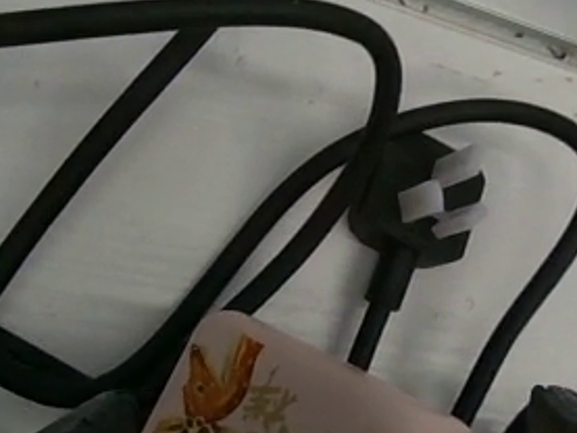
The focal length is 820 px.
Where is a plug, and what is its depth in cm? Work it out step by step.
Location: (417, 211)
Edge pixels: (372, 303), (449, 148)
Size in pixels = √((449 - 372)² + (303 - 148)²) = 173 px
Actual size ≈ 5.1 cm
Depth = focal length · actual size / size in pixels = 820 · 5.1 / 173 = 24.2 cm
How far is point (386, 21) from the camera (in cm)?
26.1
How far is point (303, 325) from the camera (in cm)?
24.2
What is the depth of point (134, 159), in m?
0.226
